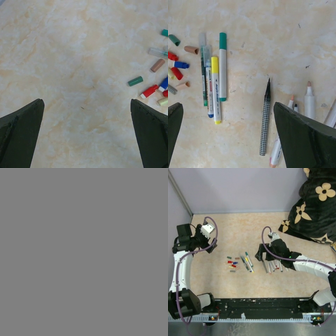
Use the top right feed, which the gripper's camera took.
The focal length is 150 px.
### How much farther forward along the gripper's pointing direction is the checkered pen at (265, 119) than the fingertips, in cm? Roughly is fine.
3 centimetres

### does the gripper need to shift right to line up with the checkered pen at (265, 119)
yes

